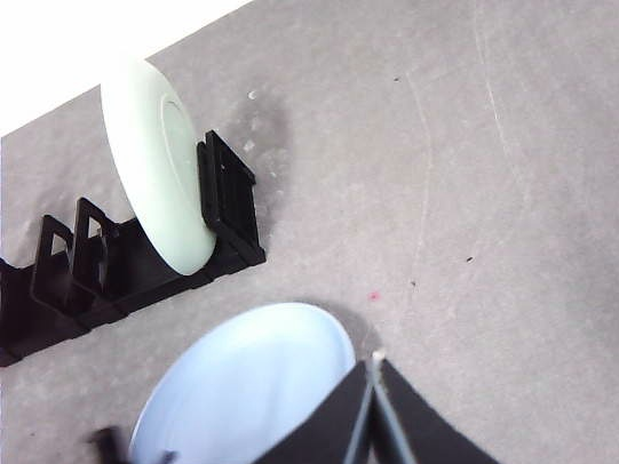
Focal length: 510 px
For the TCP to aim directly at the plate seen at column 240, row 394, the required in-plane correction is 11.8 cm left and 19.5 cm down.
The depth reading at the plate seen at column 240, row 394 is 45.8 cm.
